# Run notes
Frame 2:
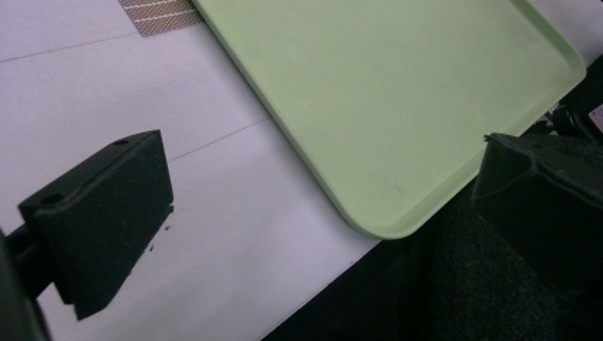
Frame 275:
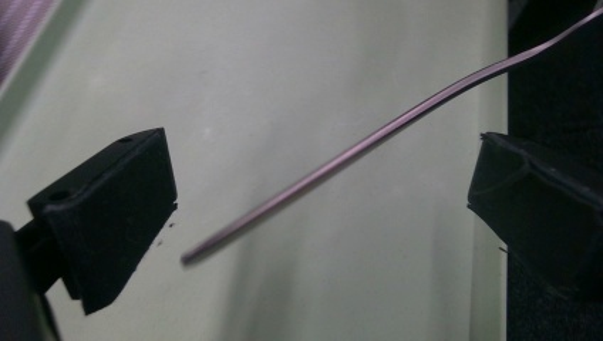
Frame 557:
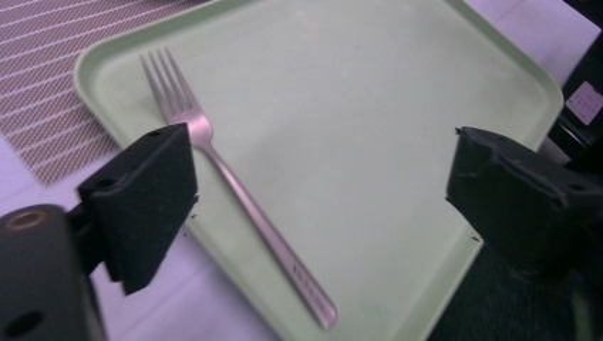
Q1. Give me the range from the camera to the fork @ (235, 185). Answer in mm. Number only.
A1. 188

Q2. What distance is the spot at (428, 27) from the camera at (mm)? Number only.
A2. 323

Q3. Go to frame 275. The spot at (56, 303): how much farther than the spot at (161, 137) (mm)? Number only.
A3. 55

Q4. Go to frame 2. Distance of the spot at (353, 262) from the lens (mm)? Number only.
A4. 180

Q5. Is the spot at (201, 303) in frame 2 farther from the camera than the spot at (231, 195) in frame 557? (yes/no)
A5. no

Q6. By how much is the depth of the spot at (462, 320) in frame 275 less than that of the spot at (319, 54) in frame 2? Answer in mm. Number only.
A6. 90

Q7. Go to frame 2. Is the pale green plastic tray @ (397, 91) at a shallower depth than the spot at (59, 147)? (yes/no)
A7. no

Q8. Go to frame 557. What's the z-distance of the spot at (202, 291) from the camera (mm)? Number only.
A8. 163

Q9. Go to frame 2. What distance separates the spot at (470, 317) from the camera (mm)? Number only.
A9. 212

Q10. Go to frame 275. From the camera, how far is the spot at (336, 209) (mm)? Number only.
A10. 160

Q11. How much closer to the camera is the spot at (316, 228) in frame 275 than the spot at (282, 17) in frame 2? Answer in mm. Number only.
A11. 84

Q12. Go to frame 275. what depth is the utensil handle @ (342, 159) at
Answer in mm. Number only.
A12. 169

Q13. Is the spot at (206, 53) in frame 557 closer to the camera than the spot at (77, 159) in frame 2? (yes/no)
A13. no

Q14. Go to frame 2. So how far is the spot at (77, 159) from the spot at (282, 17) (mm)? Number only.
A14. 174

